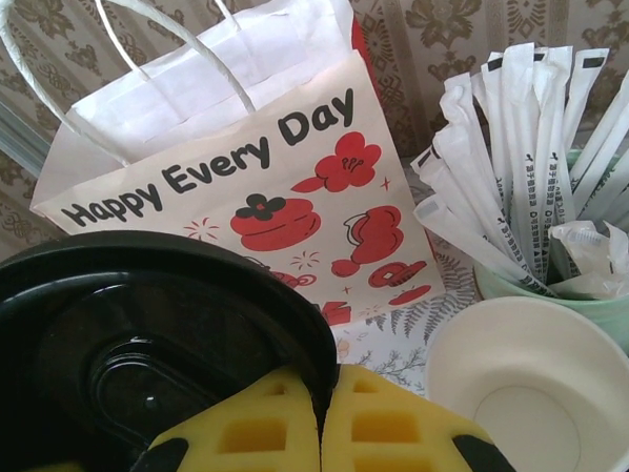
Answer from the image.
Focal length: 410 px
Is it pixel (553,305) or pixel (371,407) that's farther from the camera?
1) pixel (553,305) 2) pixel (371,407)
1) pixel (553,305)
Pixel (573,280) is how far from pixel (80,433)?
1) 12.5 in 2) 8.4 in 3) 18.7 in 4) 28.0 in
2) 8.4 in
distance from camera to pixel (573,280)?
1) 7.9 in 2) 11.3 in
1) 7.9 in
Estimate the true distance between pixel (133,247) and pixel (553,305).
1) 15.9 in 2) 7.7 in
2) 7.7 in
